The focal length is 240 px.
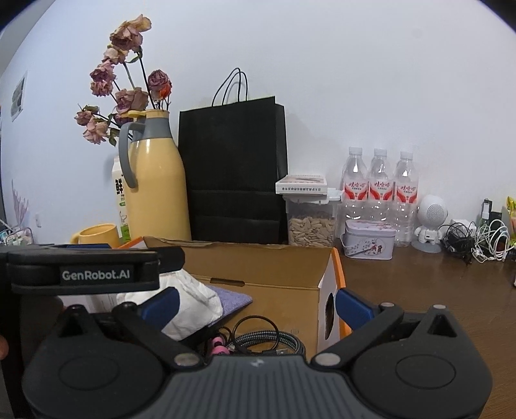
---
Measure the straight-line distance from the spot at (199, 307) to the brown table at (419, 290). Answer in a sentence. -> distance from the spot at (199, 307) to the brown table at (419, 290) is roughly 0.337m
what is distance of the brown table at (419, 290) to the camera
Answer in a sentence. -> From the look of it, the brown table at (419, 290) is 0.321m from the camera.
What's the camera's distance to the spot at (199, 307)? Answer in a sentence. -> Along the camera's viewing axis, the spot at (199, 307) is 0.245m out.
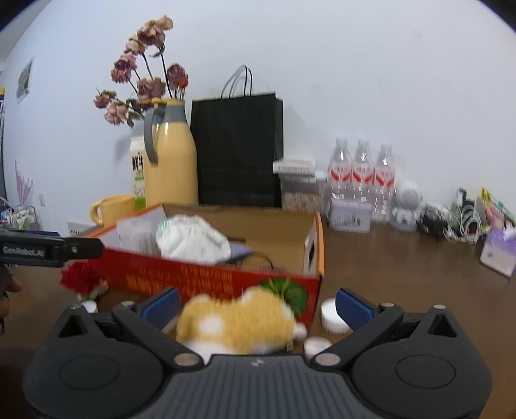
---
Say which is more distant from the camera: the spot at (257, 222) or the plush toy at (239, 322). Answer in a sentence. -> As for the spot at (257, 222) and the plush toy at (239, 322), the farther away is the spot at (257, 222).
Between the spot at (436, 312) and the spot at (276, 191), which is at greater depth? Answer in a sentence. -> Of the pair the spot at (436, 312) and the spot at (276, 191), the one farther out is the spot at (276, 191).
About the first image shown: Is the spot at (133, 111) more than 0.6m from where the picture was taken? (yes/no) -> no
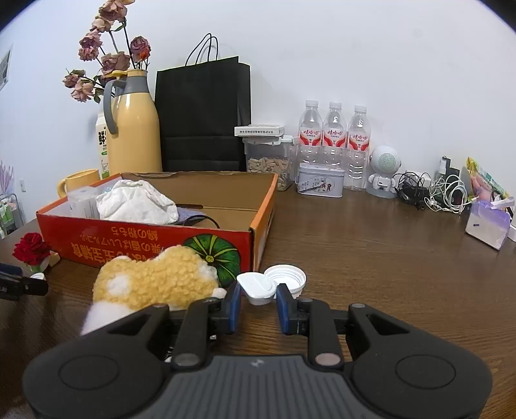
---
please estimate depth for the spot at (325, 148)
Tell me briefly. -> Measured from the camera, the spot at (325, 148) is 0.557m away.
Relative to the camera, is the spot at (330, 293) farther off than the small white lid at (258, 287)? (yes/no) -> yes
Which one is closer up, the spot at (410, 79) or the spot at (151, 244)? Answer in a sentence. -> Measured from the camera, the closer of the spot at (410, 79) and the spot at (151, 244) is the spot at (151, 244).
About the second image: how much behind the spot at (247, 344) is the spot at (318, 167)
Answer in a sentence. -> Along the viewing axis, the spot at (318, 167) lies beyond the spot at (247, 344) by 0.484m.
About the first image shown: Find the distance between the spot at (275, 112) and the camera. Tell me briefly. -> The depth of the spot at (275, 112) is 0.436m.
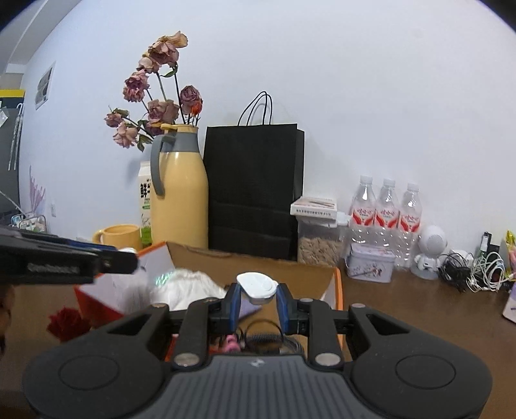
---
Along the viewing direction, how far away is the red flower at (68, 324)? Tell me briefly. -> The red flower at (68, 324) is at a depth of 0.199m.
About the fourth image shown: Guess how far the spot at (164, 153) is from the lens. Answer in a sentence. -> The z-distance from the camera to the spot at (164, 153) is 0.476m.
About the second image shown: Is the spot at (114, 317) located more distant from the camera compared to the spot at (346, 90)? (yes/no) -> no
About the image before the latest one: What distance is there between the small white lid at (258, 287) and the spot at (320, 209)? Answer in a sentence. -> The direct distance between the small white lid at (258, 287) and the spot at (320, 209) works out to 0.340m.
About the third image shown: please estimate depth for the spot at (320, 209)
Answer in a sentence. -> The distance between the lens and the spot at (320, 209) is 0.451m.
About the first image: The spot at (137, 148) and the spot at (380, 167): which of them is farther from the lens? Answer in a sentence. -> Of the spot at (137, 148) and the spot at (380, 167), the one with the larger depth is the spot at (380, 167).
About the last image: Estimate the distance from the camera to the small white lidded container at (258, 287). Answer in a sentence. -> The z-distance from the camera to the small white lidded container at (258, 287) is 0.139m.
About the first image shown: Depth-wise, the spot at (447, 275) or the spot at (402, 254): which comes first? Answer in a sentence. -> Of the spot at (447, 275) and the spot at (402, 254), nearest the camera position is the spot at (447, 275).
